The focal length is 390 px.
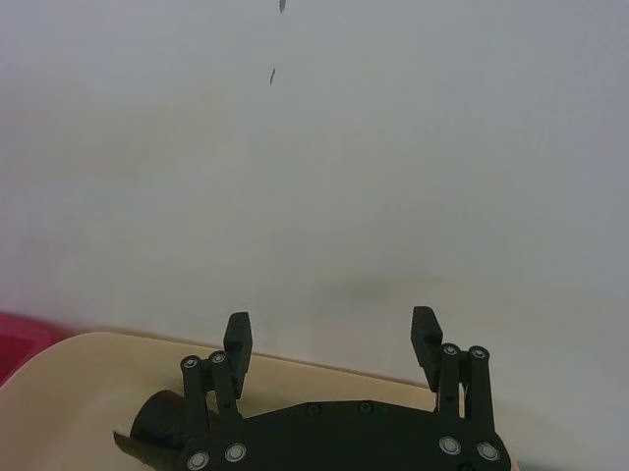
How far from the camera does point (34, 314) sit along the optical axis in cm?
34.6

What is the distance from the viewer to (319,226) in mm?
198

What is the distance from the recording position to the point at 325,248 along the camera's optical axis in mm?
208

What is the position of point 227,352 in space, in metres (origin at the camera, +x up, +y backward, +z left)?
(-0.047, -0.154, 0.035)

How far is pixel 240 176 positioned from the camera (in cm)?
19.1

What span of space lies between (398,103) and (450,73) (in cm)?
2.1

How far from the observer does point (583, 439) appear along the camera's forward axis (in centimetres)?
25.2

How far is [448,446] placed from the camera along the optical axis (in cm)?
9.9

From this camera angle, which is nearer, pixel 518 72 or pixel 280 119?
pixel 518 72

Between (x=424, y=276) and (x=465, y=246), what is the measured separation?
0.094ft

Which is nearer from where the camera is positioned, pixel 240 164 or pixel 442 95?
pixel 442 95

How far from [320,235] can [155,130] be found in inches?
3.80

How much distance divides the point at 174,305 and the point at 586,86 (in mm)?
267

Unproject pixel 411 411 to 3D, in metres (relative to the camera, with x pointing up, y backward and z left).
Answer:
(-0.051, -0.110, -0.027)

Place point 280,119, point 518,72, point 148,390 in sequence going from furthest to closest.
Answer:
point 148,390, point 280,119, point 518,72

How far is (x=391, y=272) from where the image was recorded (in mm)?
206

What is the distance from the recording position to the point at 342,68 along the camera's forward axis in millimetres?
147

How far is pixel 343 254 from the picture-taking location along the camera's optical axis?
0.679 ft

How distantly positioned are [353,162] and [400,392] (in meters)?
0.168

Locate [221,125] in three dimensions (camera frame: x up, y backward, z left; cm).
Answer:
(5.0, -17.5, 4.3)

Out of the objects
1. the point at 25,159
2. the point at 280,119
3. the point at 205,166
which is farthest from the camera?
the point at 25,159

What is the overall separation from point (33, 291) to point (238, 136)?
266 millimetres

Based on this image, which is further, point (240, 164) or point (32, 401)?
point (32, 401)
